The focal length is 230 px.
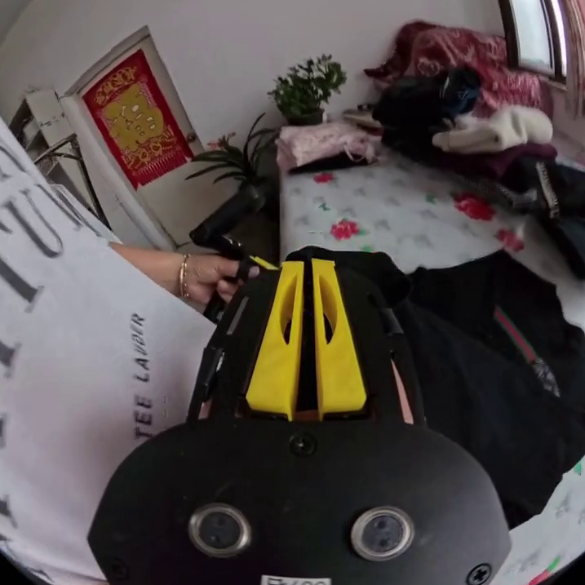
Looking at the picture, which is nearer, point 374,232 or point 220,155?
point 374,232

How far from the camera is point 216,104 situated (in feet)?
3.281

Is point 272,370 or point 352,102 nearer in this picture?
point 272,370

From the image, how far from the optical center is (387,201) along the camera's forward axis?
1.890ft

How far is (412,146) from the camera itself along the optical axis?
2.149 feet

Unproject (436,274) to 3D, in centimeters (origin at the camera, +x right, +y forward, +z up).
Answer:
(29.0, 40.3, 3.0)

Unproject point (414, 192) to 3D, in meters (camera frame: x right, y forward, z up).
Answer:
(0.362, 0.574, 0.289)

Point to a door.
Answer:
[135,121]

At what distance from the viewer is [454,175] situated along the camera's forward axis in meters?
0.567

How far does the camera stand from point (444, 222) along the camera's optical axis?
47.7cm

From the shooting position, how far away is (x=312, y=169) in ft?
2.575

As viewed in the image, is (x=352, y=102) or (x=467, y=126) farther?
(x=352, y=102)

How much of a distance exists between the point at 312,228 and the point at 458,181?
0.503 metres

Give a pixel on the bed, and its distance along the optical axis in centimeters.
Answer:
[392, 210], 55.0 centimeters

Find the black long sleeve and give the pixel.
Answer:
(489, 374)

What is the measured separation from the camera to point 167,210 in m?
1.636

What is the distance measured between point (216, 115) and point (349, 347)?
151.5 centimetres

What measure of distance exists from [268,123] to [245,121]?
0.142 m

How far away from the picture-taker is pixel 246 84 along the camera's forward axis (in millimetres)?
931

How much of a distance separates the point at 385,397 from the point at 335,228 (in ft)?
1.791
